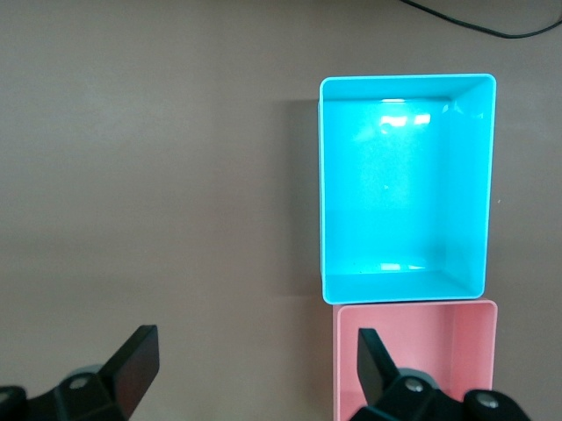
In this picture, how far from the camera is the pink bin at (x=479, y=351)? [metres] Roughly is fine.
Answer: 0.54 m
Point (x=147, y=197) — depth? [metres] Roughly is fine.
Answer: 0.57 m
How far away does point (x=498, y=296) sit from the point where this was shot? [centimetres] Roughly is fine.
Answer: 60 cm
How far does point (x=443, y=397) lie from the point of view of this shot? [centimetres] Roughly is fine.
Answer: 11 cm
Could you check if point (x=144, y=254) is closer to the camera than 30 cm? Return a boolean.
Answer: false
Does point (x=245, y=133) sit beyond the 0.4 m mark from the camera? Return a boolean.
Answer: true
